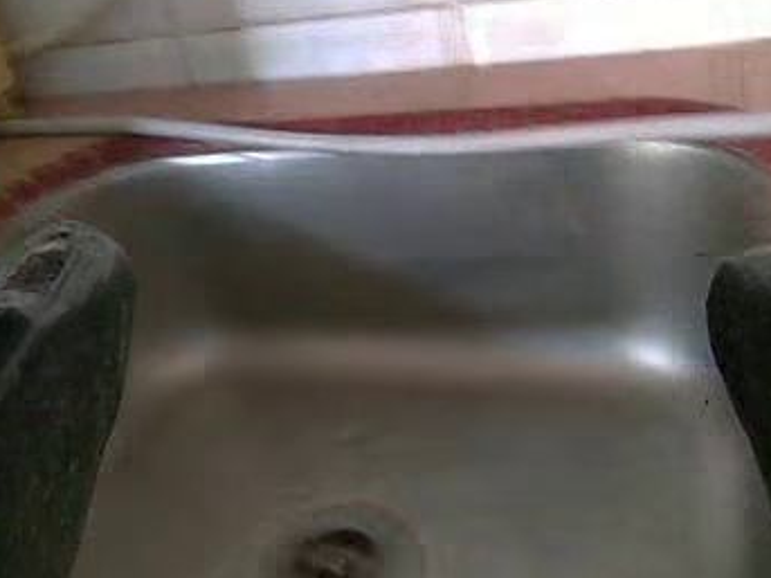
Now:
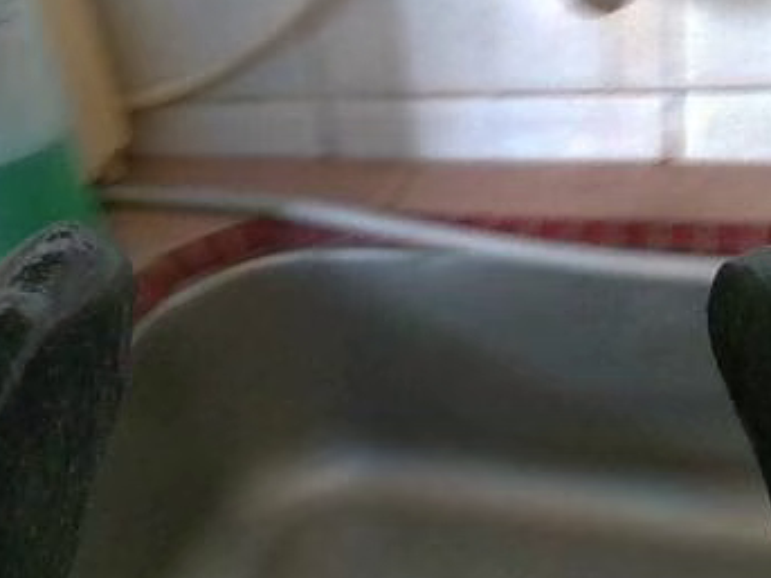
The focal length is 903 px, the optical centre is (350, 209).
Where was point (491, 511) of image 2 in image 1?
[324, 372]
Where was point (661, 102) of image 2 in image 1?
[442, 15]
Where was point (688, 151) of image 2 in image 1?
[469, 54]
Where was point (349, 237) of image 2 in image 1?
[186, 146]
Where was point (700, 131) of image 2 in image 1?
[476, 37]
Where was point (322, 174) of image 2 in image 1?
[176, 100]
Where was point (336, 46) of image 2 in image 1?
out of view
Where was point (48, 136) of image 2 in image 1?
out of view
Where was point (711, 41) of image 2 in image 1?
out of view
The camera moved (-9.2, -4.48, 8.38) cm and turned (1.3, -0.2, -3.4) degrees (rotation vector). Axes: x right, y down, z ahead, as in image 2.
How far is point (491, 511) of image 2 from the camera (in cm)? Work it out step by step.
Same point in image 1: (324, 372)
Lens distortion: small
With the camera's turn undone = (324, 372) rotated by (-1.3, 0.2, 3.4) degrees = (317, 391)
Parallax in x = 317 - 491 = -174 px
Pixels from centre = 317 - 350 = -33 px
Depth = (focal length * move right - pixels from centre * move ahead) / parallax = (903 * (-9.2) - (-33) * 8.38) / (-174) = (-8307.6 - (-276.54)) / (-174) = -8031.06 / (-174) = 46.2 cm
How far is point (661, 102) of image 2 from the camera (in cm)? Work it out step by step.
Same point in image 1: (442, 15)
Lens distortion: small
With the camera's turn undone = (442, 15) rotated by (-1.3, 0.2, 3.4) degrees = (455, 42)
Parallax in x = 455 - 661 = -206 px
Pixels from centre = 455 - 350 = 105 px
Depth = (focal length * move right - pixels from centre * move ahead) / parallax = (903 * (-9.2) - 105 * 8.38) / (-206) = (-8307.6 - 879.9) / (-206) = -9187.5 / (-206) = 44.6 cm
